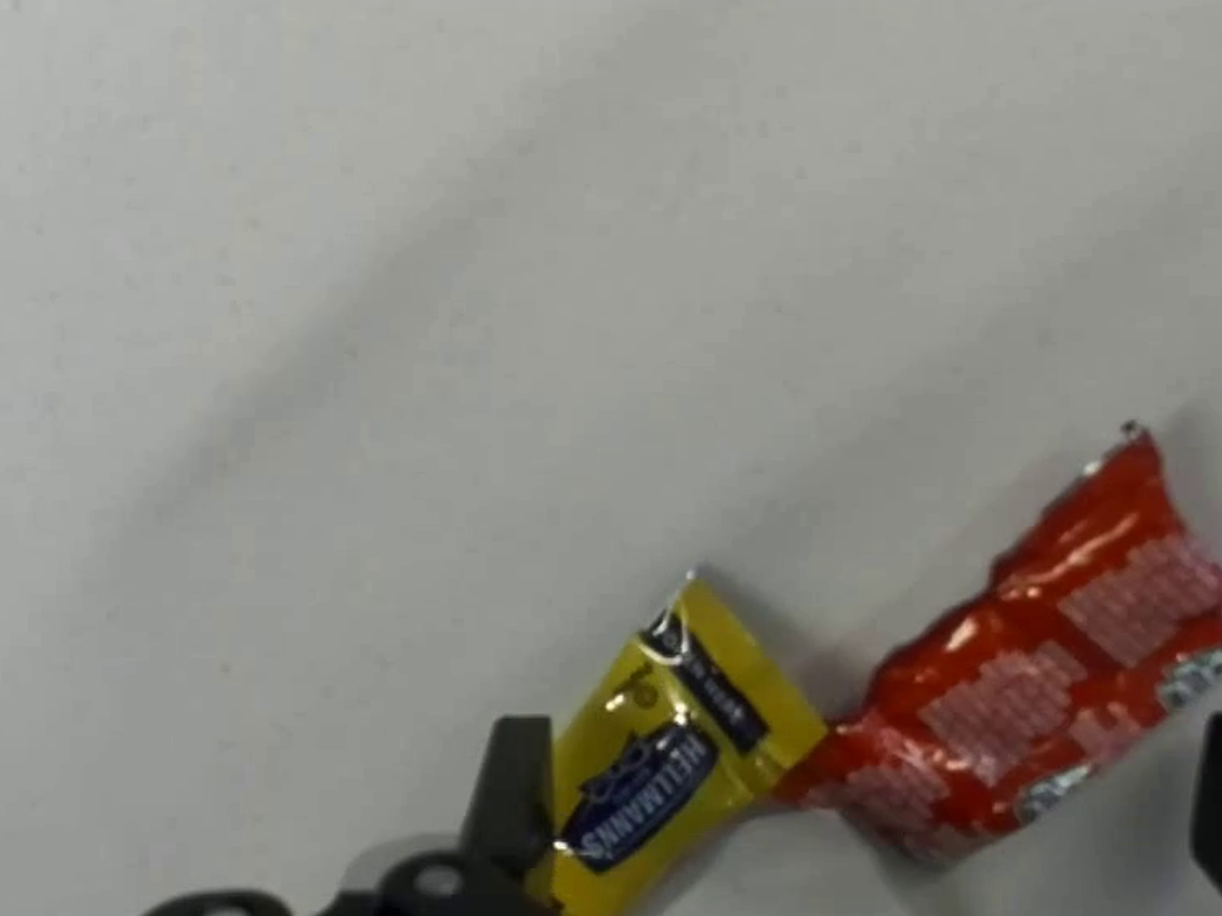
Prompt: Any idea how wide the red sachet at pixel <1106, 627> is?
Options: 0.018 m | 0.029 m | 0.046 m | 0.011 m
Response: 0.029 m

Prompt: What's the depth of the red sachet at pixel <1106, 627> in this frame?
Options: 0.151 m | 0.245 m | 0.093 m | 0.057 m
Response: 0.151 m

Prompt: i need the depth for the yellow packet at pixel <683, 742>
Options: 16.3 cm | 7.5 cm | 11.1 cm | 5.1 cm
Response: 16.3 cm

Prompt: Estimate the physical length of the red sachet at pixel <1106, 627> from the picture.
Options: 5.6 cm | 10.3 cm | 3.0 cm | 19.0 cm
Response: 5.6 cm

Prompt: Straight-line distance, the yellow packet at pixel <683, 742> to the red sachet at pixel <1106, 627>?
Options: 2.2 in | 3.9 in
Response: 2.2 in

